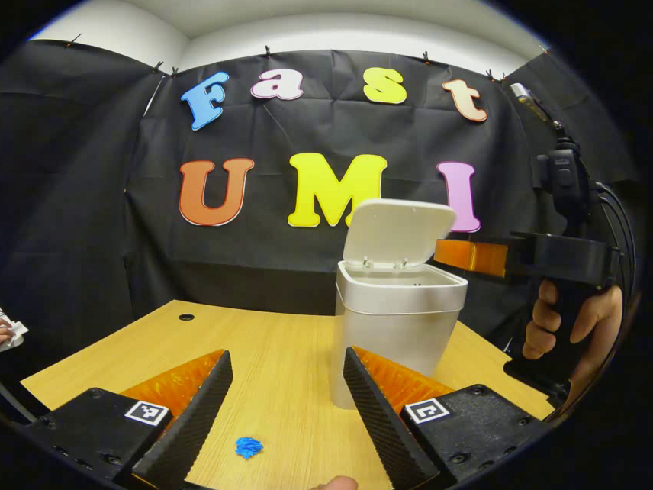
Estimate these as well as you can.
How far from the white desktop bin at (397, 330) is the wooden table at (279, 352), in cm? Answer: 34.9 cm
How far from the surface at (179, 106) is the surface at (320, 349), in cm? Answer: 119.7 cm
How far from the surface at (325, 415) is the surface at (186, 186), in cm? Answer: 89.8 cm
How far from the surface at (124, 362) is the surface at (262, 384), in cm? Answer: 33.1 cm
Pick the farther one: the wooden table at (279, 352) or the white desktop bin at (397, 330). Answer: the wooden table
